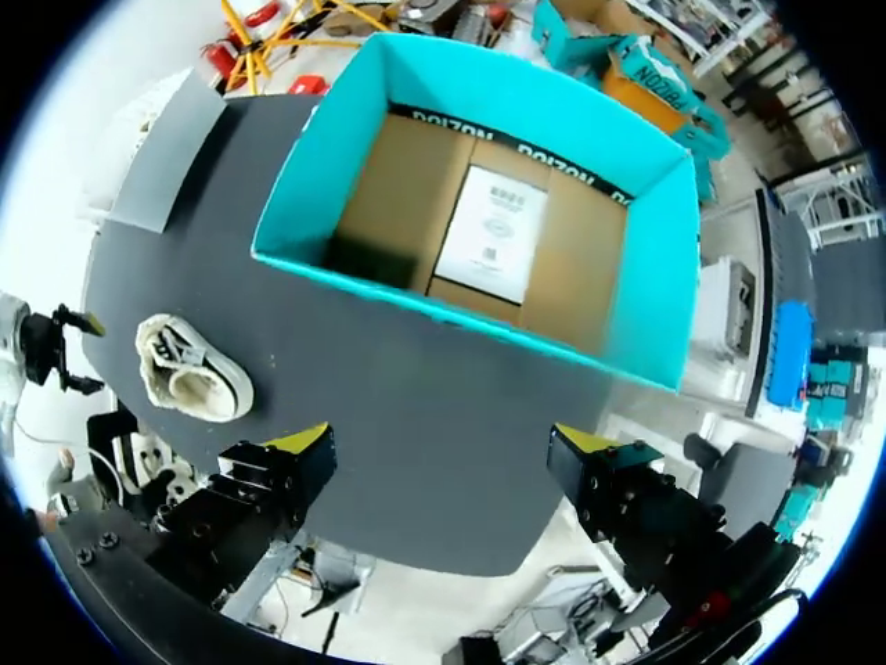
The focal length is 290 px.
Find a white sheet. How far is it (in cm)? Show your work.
Pixel: (490, 229)
Edge pixels: (452, 220), (535, 249)
Size in pixels = √((535 − 452)² + (249 − 220)²) = 88 px
True size ≈ 11.1 cm
Depth = focal length × true size ÷ size in pixels = 290 × 11.1 ÷ 88 = 36.6 cm
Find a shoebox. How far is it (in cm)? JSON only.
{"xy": [651, 305], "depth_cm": 28.1}
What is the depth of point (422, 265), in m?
0.348
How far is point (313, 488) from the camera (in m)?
0.082
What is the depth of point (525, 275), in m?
0.355
